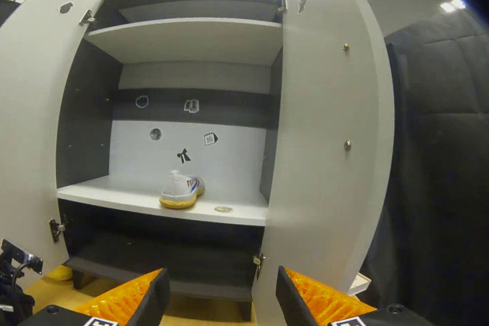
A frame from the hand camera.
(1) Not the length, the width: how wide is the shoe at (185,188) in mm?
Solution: About 66mm.
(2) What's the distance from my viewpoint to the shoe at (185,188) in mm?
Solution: It's 399mm away.
